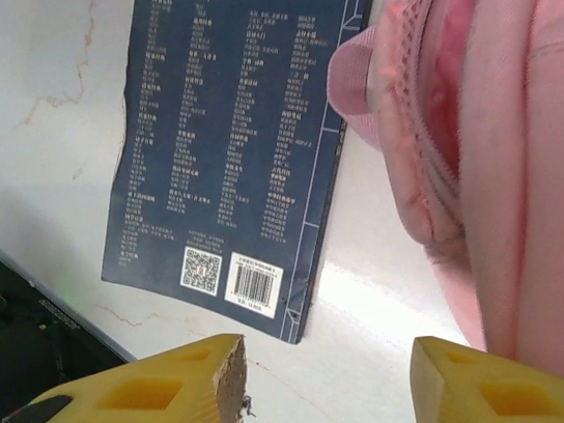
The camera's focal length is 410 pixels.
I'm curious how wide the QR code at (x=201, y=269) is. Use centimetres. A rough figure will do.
2 centimetres
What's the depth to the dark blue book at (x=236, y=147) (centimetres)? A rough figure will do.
22 centimetres
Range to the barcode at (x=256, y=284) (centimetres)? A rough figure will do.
23 centimetres
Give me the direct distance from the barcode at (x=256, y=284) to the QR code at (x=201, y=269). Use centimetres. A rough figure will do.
4 centimetres
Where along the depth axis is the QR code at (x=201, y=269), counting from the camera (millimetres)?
242 millimetres
